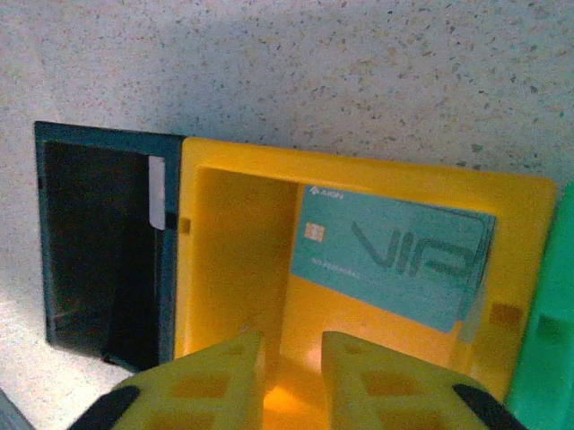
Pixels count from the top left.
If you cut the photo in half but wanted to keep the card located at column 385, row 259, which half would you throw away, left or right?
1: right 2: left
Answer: 2
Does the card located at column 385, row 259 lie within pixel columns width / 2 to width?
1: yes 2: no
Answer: 1
